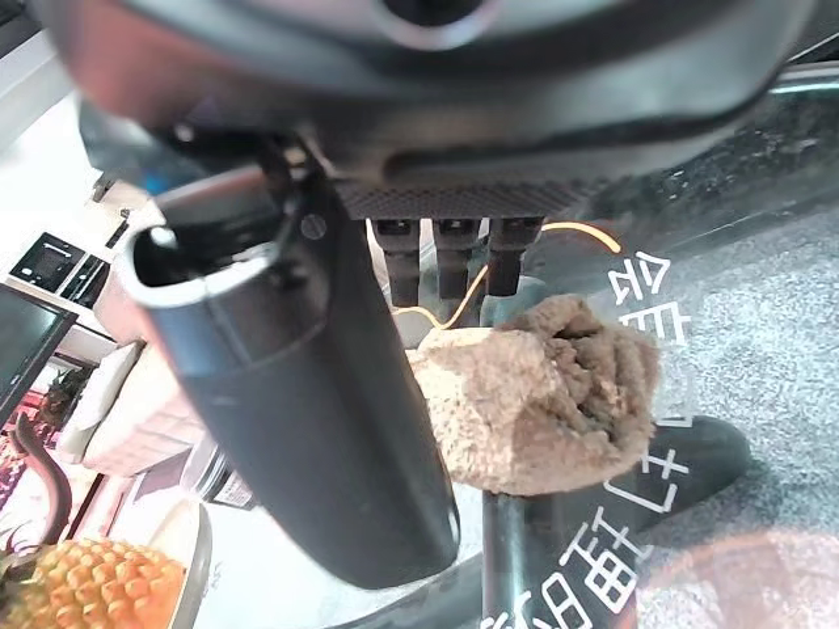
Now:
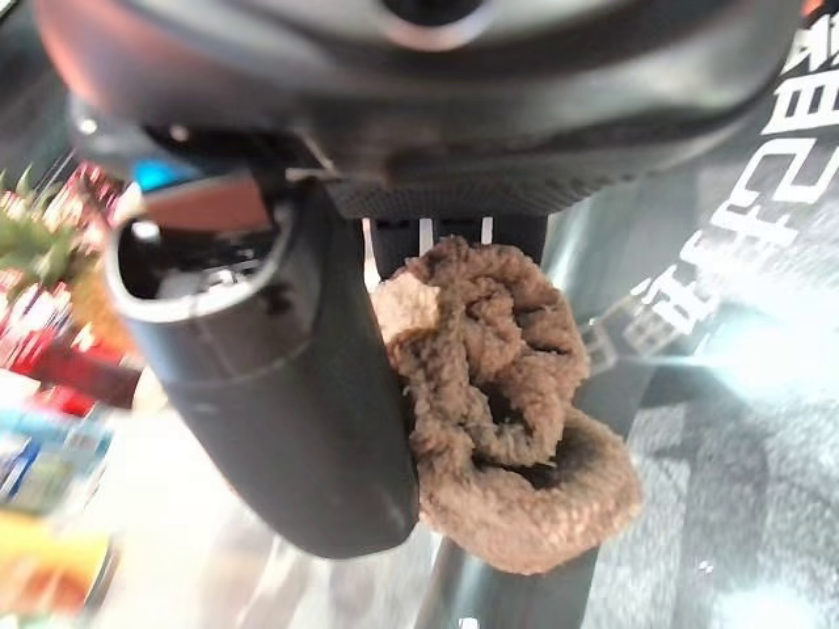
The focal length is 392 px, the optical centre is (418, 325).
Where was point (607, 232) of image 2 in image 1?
hidden
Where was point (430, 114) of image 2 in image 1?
on the gripper
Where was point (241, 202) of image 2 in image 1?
moved
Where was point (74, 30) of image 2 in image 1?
moved
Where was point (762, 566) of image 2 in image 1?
out of view
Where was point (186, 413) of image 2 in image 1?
on the gripper
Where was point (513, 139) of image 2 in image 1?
on the gripper
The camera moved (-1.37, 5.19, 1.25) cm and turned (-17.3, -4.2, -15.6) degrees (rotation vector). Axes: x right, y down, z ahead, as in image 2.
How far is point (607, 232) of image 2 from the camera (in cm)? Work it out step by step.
In image 1: hidden, so can't triangulate
Estimated depth: about 16.9 cm
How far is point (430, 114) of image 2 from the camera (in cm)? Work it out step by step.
In image 1: it moves with the camera, so can't triangulate
Estimated depth: about 4.6 cm
